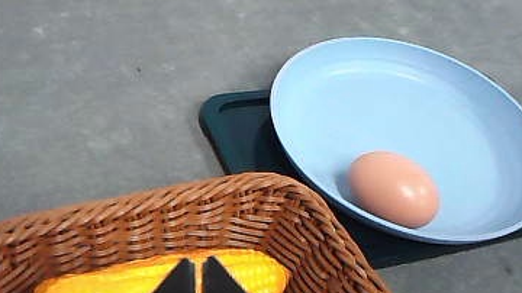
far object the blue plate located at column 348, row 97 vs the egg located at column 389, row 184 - the blue plate
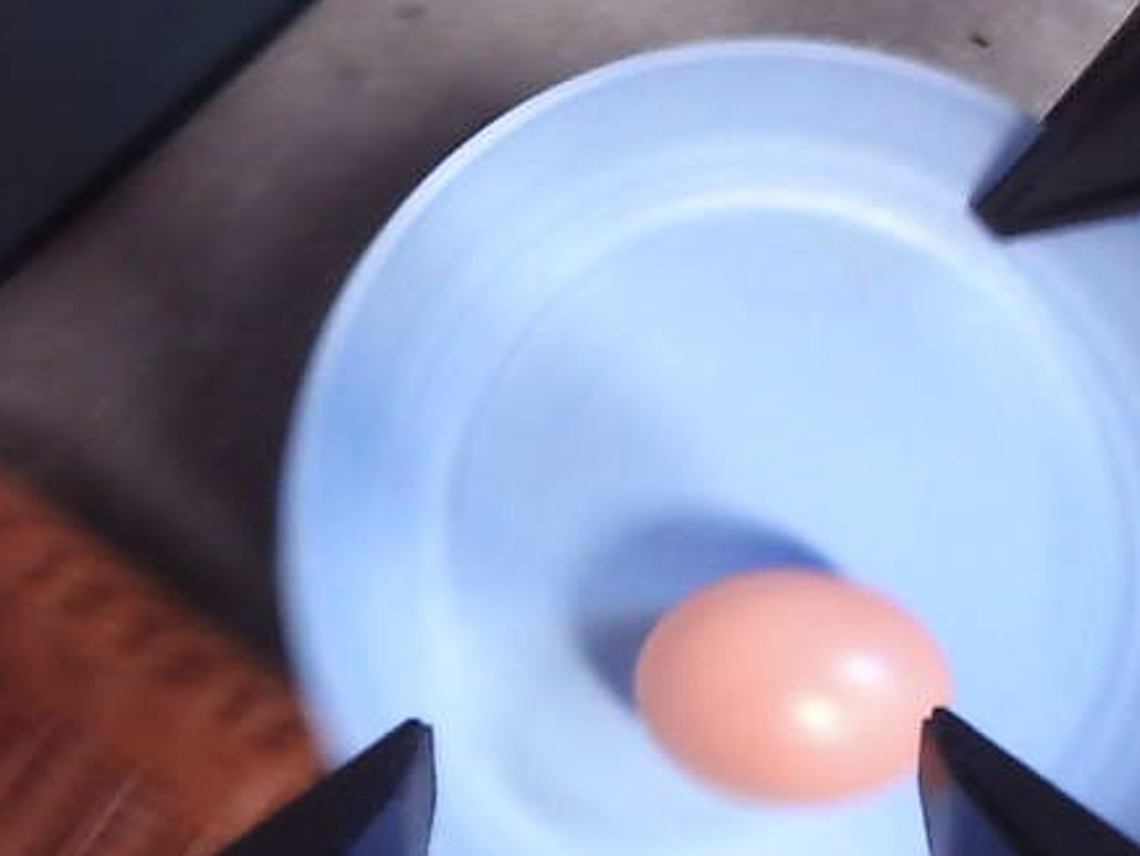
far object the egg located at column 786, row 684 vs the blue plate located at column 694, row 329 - the blue plate
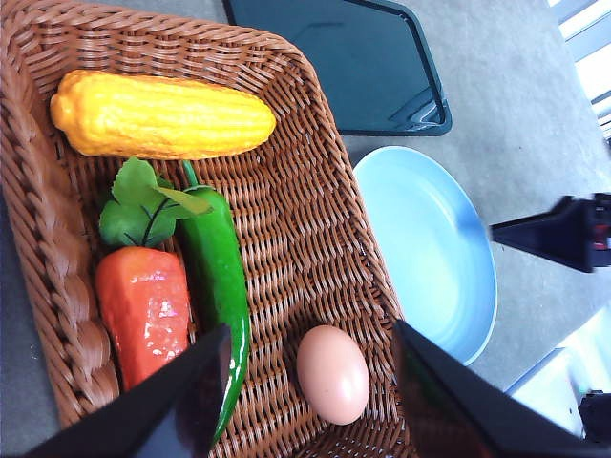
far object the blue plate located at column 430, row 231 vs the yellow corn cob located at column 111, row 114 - the blue plate
